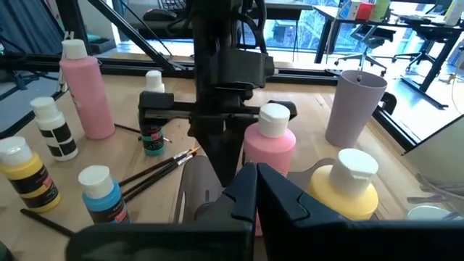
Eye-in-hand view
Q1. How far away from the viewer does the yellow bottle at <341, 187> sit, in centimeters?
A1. about 16.5 cm

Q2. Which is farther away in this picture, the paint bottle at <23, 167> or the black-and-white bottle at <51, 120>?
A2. the black-and-white bottle

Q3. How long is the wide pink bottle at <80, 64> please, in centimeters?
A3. about 16.4 cm

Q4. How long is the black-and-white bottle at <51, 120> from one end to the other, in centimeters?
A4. about 10.2 cm

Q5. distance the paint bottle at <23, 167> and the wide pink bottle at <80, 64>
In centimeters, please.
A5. about 16.3 cm

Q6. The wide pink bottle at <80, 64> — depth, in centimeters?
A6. about 34.2 cm

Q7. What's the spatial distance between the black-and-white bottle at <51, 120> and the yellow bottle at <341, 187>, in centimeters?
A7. about 37.9 cm

